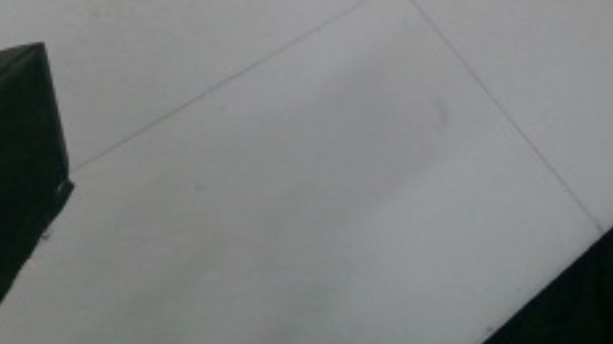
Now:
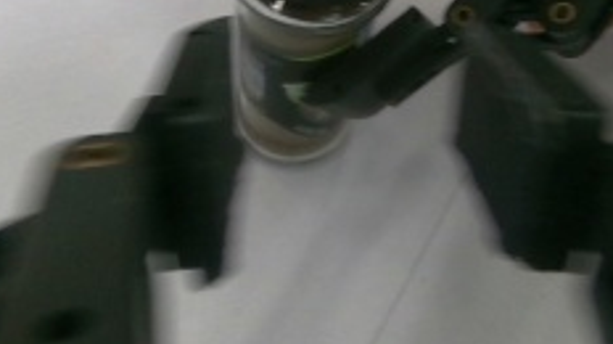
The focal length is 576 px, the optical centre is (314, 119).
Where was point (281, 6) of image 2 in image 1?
moved
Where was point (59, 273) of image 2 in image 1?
on the gripper
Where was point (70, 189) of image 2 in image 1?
on the gripper
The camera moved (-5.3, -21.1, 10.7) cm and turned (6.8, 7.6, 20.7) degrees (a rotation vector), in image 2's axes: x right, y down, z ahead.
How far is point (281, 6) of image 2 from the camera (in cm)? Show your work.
Same point in image 1: it moved, so can't triangulate
Depth: about 12.9 cm
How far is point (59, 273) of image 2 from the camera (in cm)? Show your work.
Same point in image 1: it moves with the camera, so can't triangulate
Depth: about 6.0 cm
